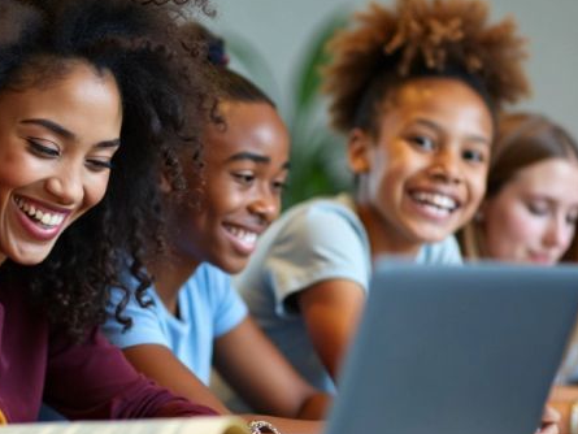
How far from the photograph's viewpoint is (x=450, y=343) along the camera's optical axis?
1.16 metres

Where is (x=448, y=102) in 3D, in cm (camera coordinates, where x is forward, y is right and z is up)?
(277, 28, 20)

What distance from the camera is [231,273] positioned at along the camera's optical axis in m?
2.45

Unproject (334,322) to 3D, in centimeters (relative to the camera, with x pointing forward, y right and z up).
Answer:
(256, 7, -17)

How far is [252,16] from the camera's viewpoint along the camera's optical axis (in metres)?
5.92

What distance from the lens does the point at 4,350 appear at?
1.90m

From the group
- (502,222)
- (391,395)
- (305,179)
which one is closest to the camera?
(391,395)

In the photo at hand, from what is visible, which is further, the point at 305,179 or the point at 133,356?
the point at 305,179

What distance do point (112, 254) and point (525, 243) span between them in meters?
1.40

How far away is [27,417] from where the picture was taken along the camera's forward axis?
1.90 metres

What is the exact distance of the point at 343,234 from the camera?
2675 mm

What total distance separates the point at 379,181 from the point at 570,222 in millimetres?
624

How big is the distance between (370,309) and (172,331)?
1.35m

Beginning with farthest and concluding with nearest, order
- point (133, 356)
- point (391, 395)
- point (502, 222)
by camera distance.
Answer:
point (502, 222) → point (133, 356) → point (391, 395)

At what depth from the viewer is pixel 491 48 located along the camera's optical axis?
9.35ft

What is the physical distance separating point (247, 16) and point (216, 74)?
385 cm

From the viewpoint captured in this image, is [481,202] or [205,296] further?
[481,202]

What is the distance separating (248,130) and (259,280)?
1.54 feet

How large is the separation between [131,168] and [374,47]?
0.98 metres

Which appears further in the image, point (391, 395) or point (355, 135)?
point (355, 135)

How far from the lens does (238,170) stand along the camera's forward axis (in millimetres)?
2404

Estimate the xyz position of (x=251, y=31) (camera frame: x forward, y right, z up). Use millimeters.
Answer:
(5910, -141, 692)

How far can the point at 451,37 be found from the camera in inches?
110
